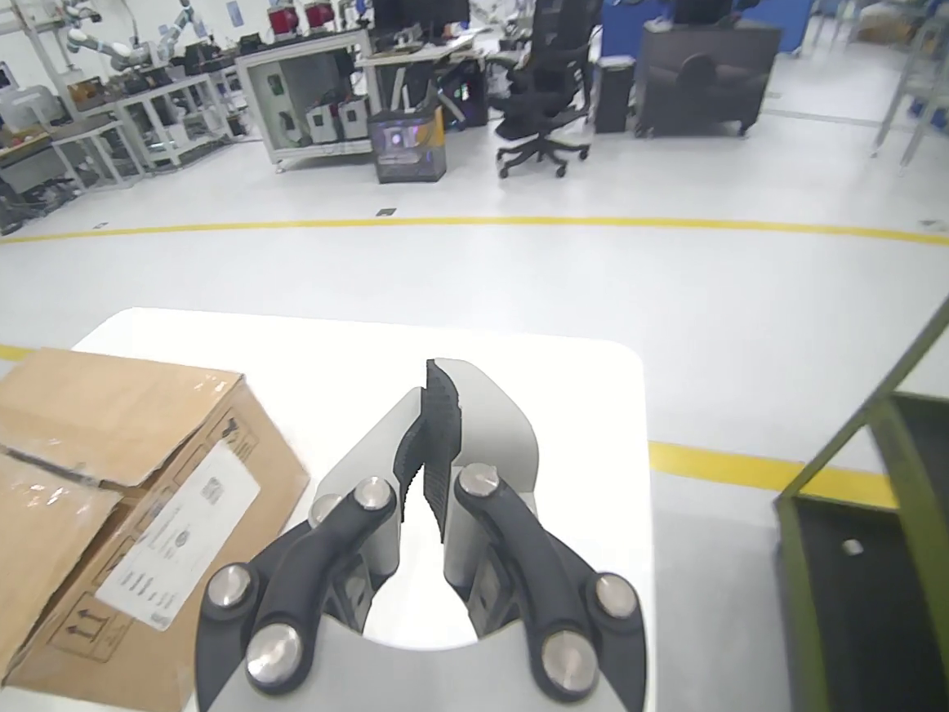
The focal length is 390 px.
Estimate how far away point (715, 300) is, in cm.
147.3
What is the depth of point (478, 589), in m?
0.088
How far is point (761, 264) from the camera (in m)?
1.596
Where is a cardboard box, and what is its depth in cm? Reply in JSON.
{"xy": [59, 472], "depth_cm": 27.4}
